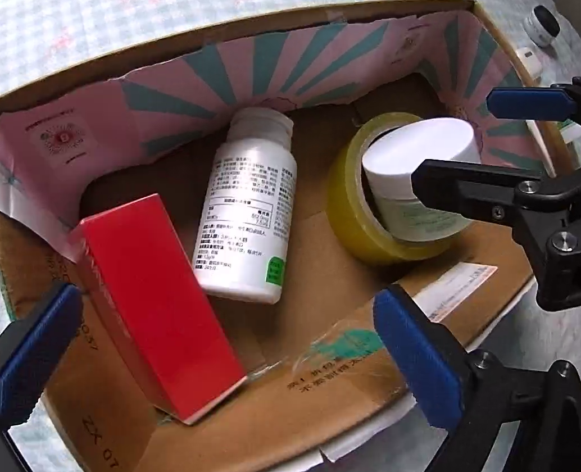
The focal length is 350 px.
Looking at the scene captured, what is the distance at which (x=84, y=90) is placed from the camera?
0.115 metres

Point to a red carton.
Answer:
(162,308)

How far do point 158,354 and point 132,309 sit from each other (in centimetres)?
2.4

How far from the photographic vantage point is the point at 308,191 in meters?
0.218

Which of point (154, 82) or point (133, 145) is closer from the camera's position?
point (154, 82)

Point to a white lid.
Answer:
(418, 145)

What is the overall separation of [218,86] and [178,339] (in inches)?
4.96

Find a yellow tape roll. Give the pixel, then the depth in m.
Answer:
(358,218), 0.191 m

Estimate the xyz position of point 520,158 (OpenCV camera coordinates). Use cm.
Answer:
(18.0, -5.1, 21.6)

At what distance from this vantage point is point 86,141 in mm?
144

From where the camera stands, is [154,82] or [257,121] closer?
[154,82]

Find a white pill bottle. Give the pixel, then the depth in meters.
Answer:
(249, 208), 0.168 meters

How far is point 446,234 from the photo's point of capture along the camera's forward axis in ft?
0.592

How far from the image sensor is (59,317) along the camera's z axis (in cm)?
8.4

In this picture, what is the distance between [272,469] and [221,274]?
0.093 meters

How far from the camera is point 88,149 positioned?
14.9 centimetres

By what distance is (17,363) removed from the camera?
61 mm

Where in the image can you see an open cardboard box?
[172,454]

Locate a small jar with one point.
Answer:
[540,25]

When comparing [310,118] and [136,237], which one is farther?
[310,118]

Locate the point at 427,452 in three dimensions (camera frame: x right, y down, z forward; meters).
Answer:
(0.109, 0.162, 0.206)

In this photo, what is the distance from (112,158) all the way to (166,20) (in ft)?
0.381

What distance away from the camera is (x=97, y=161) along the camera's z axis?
163 millimetres
